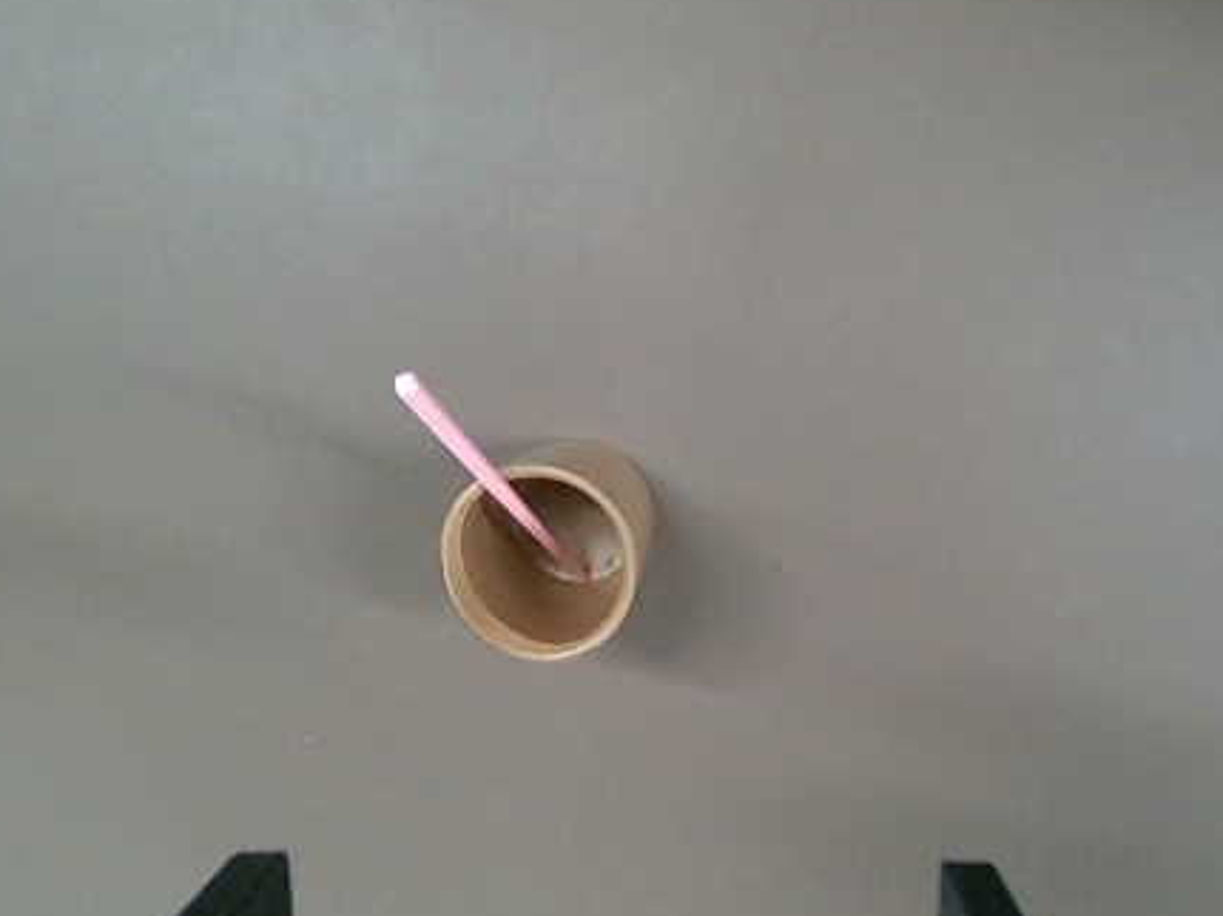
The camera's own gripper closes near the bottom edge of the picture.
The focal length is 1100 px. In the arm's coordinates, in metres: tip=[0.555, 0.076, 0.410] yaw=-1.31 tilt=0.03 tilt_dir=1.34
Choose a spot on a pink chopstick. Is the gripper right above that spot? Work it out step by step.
Pink chopstick: at (479, 462)
Spot straight below the gripper: (694, 520)
Offset right in the image ~ -0.078 m
Offset up in the image ~ 0.044 m
Image right, in the arm's axes = (cos(yaw), sin(yaw)) = (cos(-1.31), sin(-1.31)) = (0.258, -0.966)
Image up, in the arm's axes = (-sin(yaw), cos(yaw)) = (0.966, 0.258)
Move = offset right * image right + offset up * image up = -0.078 * (0.258, -0.966) + 0.044 * (0.966, 0.258) = (0.022, 0.087) m
Target = tip + move = (0.555, 0.076) + (0.022, 0.087) = (0.577, 0.163) m
Distance to move = sqrt(0.022**2 + 0.087**2) = 0.090 m
Lined up (within 0.02 m)? 0.090 >= 0.02, so no
